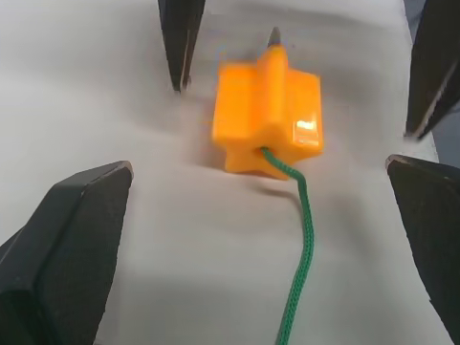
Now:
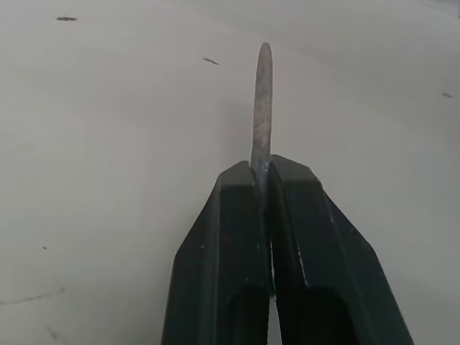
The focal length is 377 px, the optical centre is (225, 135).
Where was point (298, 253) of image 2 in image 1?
on the gripper
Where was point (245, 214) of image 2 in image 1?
on the gripper
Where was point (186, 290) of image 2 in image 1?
on the gripper
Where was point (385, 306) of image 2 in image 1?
on the gripper
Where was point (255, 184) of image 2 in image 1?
on the gripper
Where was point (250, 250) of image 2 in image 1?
on the gripper
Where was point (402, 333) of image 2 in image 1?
on the gripper
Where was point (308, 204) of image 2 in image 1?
on the gripper
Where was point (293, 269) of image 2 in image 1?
on the gripper
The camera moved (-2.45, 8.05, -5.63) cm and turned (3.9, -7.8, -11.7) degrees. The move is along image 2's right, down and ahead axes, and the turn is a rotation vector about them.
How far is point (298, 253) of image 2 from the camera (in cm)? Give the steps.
Match in image 1: it moves with the camera, so can't triangulate
Estimated depth ≈ 6.2 cm
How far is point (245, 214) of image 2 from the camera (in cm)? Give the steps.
Match in image 1: it moves with the camera, so can't triangulate
Estimated depth ≈ 6.9 cm
